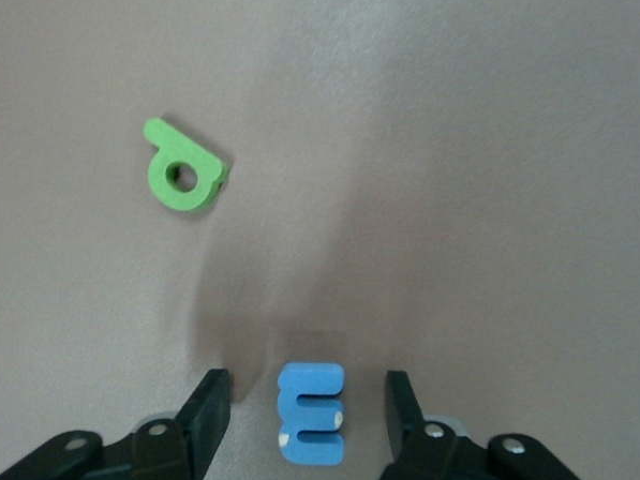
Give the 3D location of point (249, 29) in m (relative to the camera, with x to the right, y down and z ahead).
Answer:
(-0.025, -0.076, 0.151)

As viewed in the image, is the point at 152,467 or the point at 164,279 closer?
the point at 152,467

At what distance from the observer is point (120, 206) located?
0.524 ft

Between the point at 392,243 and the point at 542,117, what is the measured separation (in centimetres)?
6.9

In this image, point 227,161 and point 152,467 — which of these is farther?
point 227,161

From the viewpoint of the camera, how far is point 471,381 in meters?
0.153

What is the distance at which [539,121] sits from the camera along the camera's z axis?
144 mm

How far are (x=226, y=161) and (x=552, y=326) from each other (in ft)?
0.441

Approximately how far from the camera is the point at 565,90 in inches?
5.61

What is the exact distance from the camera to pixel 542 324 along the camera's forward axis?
0.149m

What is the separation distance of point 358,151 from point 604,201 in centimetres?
8.9

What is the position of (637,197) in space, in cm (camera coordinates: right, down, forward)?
(11.2, -1.5, 14.3)

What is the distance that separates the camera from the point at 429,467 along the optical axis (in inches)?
3.55

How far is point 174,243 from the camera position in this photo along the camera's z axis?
0.521ft

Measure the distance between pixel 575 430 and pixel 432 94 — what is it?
0.443 feet

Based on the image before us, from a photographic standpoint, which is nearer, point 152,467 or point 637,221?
point 152,467

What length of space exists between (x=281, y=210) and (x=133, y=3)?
0.304 ft

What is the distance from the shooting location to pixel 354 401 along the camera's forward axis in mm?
157

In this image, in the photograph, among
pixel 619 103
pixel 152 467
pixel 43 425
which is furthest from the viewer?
pixel 43 425

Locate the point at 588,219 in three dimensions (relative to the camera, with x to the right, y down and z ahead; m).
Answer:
(0.096, -0.007, 0.145)

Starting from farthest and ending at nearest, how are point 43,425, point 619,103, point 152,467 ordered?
point 43,425 > point 619,103 > point 152,467

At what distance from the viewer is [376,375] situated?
0.510ft

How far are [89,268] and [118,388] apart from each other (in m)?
0.049
